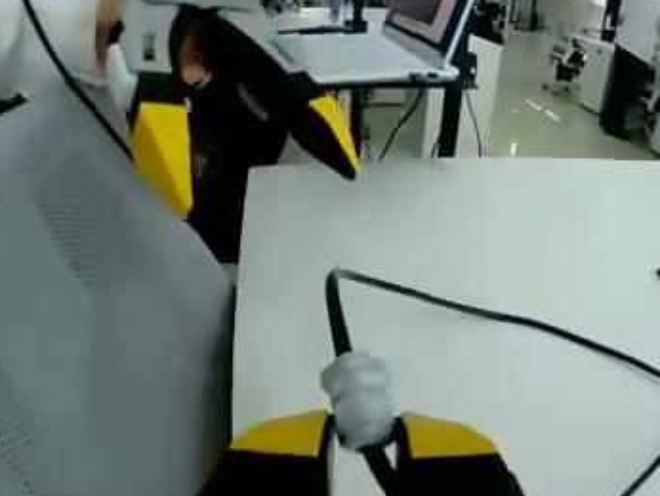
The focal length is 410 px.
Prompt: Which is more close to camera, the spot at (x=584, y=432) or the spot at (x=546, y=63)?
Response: spot at (x=584, y=432)

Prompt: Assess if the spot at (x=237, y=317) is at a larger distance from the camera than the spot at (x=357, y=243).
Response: no

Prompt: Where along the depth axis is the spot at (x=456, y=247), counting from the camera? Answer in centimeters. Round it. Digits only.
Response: 44

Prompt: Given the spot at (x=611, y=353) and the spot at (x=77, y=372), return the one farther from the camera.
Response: spot at (x=611, y=353)

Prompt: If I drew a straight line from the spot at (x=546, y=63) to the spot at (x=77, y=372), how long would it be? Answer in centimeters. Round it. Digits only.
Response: 530

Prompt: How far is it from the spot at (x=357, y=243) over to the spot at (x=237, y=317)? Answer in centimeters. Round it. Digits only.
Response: 16

